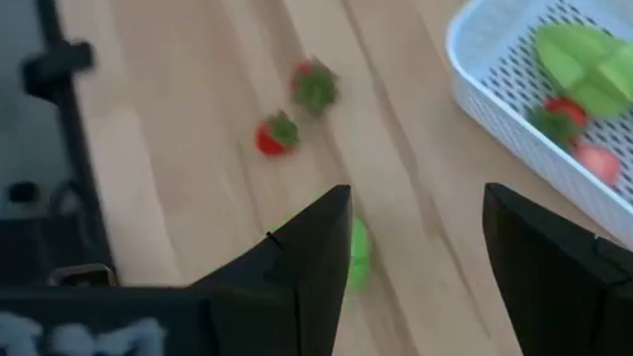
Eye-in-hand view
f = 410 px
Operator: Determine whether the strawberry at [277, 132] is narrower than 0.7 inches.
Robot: No.
